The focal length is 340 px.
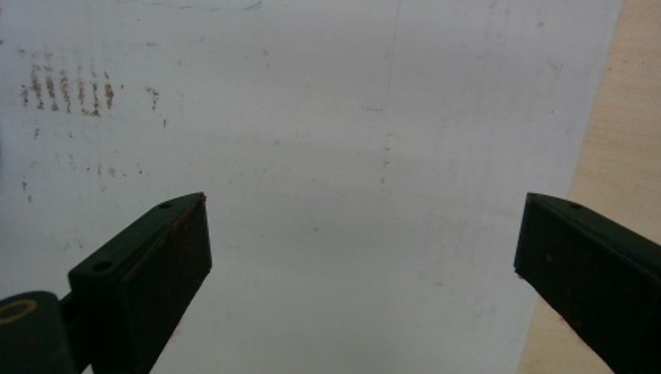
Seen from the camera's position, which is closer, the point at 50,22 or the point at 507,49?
the point at 507,49

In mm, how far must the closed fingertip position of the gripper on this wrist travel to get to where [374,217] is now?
124

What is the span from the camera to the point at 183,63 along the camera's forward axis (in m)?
0.23

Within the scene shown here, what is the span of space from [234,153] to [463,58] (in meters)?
0.16

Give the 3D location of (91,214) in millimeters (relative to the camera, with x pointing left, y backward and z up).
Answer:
(186, -262, -21)

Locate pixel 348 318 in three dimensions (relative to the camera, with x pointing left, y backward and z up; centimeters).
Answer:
(-1.4, -25.1, -9.8)

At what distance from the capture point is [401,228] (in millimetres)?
233

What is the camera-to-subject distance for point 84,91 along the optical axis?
0.794 feet

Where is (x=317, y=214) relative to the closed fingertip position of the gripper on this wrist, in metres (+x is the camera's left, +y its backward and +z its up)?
(0.018, -0.126, -0.013)

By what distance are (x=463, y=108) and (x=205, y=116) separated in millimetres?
172

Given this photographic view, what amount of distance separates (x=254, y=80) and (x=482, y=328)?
234mm

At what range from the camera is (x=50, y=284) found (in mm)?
280

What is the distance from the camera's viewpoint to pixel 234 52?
22.3cm

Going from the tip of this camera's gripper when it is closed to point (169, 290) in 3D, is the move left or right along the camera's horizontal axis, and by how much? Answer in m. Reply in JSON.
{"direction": "left", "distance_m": 0.044}

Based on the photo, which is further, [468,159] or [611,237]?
[468,159]

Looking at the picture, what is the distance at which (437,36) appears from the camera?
206 mm

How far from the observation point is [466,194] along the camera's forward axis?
8.76 inches

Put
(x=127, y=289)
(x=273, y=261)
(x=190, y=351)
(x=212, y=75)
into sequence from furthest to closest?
(x=190, y=351) → (x=273, y=261) → (x=212, y=75) → (x=127, y=289)

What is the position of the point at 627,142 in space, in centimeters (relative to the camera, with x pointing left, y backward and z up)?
(-19.3, -21.8, 2.9)

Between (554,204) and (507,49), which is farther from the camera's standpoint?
(507,49)

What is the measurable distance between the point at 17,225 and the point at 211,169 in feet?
0.58

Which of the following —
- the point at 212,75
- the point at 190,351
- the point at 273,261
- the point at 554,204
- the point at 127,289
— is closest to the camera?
the point at 127,289

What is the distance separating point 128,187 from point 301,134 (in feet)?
0.46

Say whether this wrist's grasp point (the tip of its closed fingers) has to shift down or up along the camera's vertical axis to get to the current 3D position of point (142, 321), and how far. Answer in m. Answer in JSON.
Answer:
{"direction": "down", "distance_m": 0.019}

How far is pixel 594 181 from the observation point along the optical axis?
8.85 inches

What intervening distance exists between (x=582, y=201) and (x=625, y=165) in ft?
0.11

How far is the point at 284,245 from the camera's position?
0.807 ft
